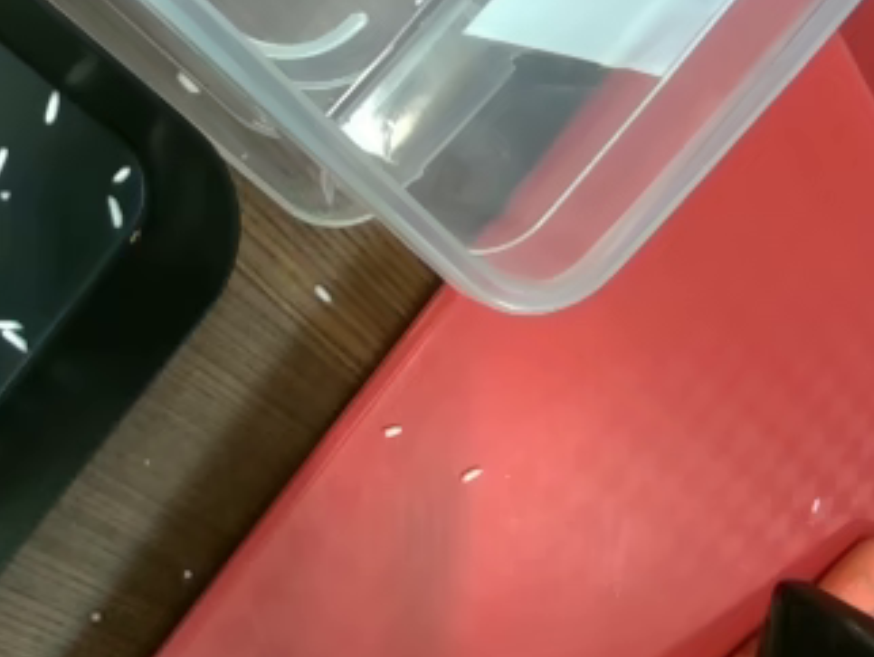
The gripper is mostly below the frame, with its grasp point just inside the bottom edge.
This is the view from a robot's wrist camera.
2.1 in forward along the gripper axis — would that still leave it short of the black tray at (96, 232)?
yes
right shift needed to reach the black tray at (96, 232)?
no
